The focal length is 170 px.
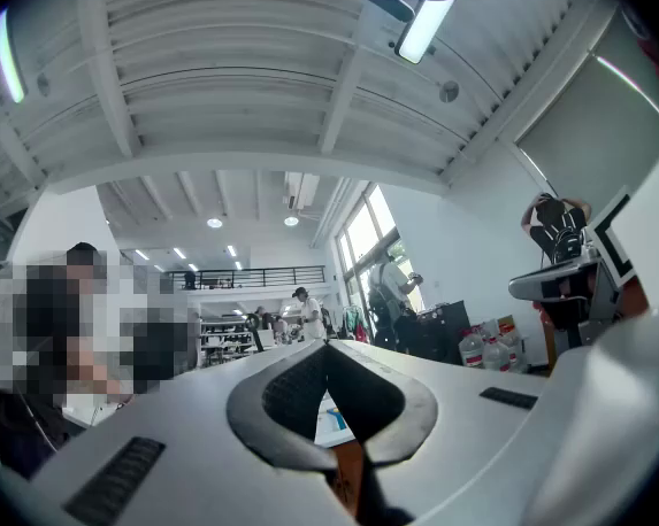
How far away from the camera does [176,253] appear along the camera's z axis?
5.762 metres

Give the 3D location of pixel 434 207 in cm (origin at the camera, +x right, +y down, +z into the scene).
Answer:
(174.9, -91.8, 258.6)

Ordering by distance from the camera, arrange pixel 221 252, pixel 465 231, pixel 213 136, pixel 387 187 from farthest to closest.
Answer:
1. pixel 221 252
2. pixel 387 187
3. pixel 465 231
4. pixel 213 136

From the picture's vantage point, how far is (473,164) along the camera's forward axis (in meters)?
1.823

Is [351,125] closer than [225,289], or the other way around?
[351,125]

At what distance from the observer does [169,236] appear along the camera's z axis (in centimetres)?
565.7

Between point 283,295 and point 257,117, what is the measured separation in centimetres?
618.6

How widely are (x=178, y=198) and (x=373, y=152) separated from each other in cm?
718.1

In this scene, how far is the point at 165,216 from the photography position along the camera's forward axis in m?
5.403

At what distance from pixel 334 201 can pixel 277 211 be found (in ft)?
8.844

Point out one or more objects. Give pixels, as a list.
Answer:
- white counter (327, 425)

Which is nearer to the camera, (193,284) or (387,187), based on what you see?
(387,187)

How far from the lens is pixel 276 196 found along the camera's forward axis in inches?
247.65

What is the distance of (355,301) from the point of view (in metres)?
6.051

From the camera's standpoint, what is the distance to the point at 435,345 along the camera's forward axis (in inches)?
73.40

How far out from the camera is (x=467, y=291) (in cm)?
213.5

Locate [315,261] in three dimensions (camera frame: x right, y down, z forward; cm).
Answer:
(-61.8, -7.6, 777.3)

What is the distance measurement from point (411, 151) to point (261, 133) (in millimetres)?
1758
